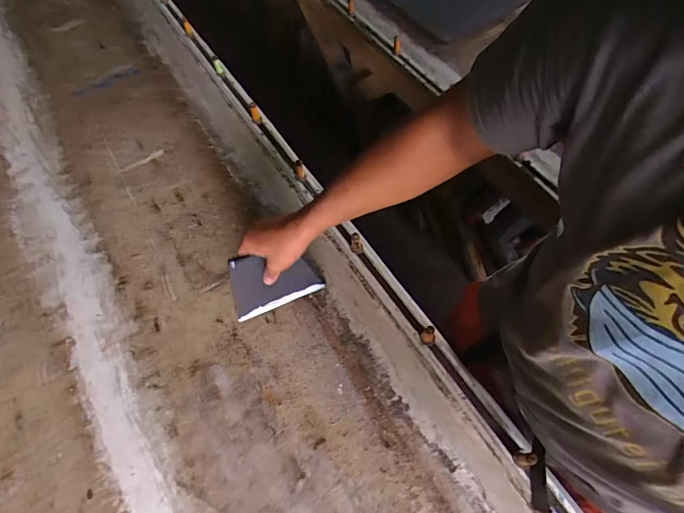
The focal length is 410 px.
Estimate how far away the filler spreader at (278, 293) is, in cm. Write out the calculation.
Endpoints: (230, 284), (325, 284)
Real size ≈ 14.7 cm
Size in the image = 325 − 230 = 95 px
Distance = focal length × real size ÷ size in the image = 410 × 14.7 ÷ 95 = 63.4 cm
